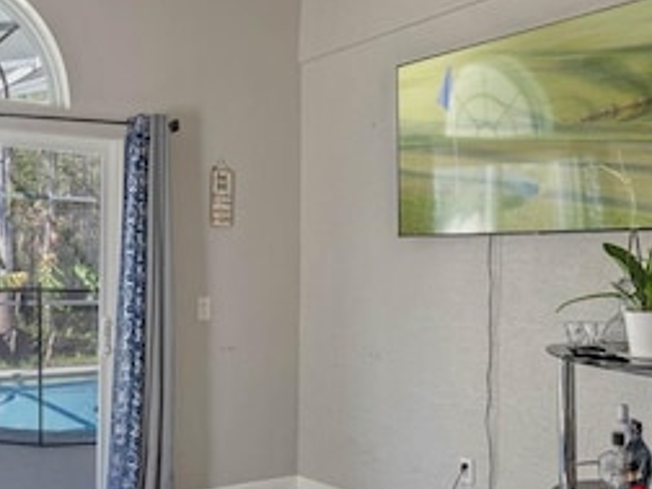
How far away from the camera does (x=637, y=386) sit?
333cm

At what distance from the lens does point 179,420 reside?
14.2 feet

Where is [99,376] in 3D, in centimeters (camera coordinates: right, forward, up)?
(-122, 414, -71)

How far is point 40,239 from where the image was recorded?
3932 mm

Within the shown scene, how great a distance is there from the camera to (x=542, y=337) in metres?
3.63

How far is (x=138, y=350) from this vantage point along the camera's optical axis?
4012mm

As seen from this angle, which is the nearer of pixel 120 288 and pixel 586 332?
pixel 586 332

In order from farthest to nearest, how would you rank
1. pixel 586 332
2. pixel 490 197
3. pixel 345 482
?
1. pixel 345 482
2. pixel 490 197
3. pixel 586 332

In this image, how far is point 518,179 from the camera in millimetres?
3663

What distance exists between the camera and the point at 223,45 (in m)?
4.55

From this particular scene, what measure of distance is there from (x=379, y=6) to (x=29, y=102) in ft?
6.20

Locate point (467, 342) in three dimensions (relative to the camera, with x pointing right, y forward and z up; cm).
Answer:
(62, 392, -46)

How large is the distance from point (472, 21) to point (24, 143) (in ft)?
7.29

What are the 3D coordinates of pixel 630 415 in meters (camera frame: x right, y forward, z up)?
(1.09, 3.21, -0.64)

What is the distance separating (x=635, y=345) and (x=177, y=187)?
2.51 metres

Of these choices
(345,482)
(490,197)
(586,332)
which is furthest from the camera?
(345,482)

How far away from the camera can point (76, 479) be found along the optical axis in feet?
13.6

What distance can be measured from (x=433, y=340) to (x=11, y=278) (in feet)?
6.95

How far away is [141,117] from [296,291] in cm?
144

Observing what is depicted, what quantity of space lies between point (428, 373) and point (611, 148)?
4.48 feet

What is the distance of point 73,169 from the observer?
4068 millimetres

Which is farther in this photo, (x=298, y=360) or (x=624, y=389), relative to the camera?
(x=298, y=360)

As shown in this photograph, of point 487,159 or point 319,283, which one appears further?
point 319,283
